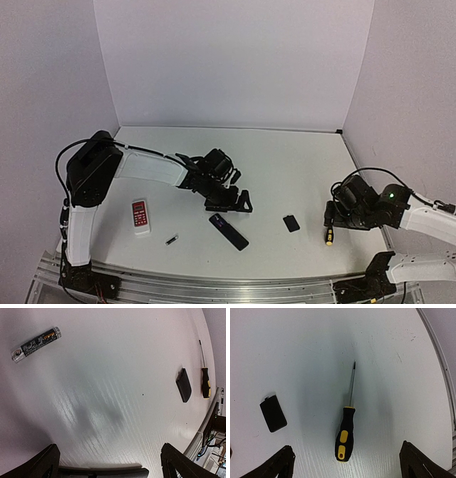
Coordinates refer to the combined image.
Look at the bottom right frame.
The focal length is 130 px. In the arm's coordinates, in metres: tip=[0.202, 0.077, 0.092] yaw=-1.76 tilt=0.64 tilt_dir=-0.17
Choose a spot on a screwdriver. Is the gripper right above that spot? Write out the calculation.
Screwdriver: at (345, 433)
Where the gripper would land: (346, 435)
Gap right in the picture: about -0.002 m
Gap up in the picture: about 0.004 m
Picture right, in the arm's axes = (cos(yaw), sin(yaw)) = (cos(-1.76), sin(-1.76)) = (-0.188, -0.982)
Picture up, in the arm's axes = (-sin(yaw), cos(yaw)) = (0.982, -0.188)
Move = gap right * picture right + gap up * picture up = -0.002 * (-0.188, -0.982) + 0.004 * (0.982, -0.188) = (0.004, 0.001) m
Goal = tip + move = (0.202, 0.077) + (0.004, 0.001) = (0.206, 0.078) m
Length of the move = sqrt(0.004^2 + 0.001^2) = 0.004 m
Lined up (within 0.02 m)? 0.004 < 0.02, so yes
